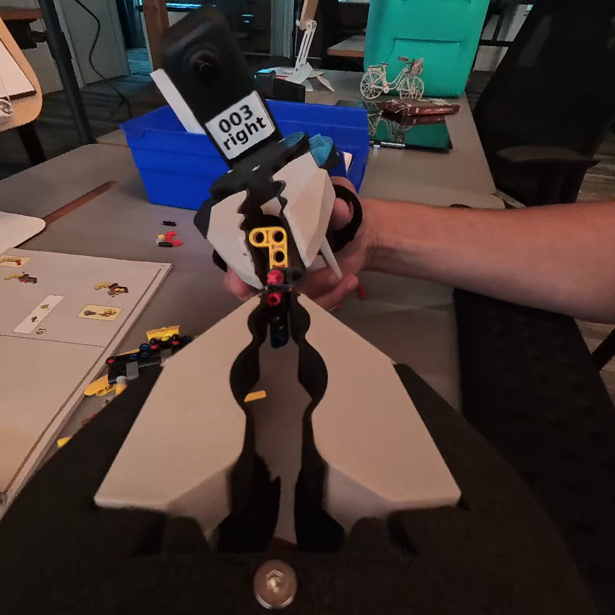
Input: Between pixel column 527, row 101 and the blue plastic bin located at column 169, row 162, what's closest to the camera?
Output: The blue plastic bin located at column 169, row 162
Input: Depth reading at the grey table located at column 112, row 171?
Output: Around 60.7 cm
Input: What distance separates pixel column 40, row 556 from the camera?
Output: Around 5.1 cm
Input: Please determine whether pixel column 154, row 431 is closer to the camera than pixel column 371, row 53.
Output: Yes
Input: how much further back is pixel column 255, row 158 compared to pixel column 162, row 535
Output: Around 19.4 cm
Input: Give me the depth of pixel column 305, row 383.
Output: Around 11.5 cm
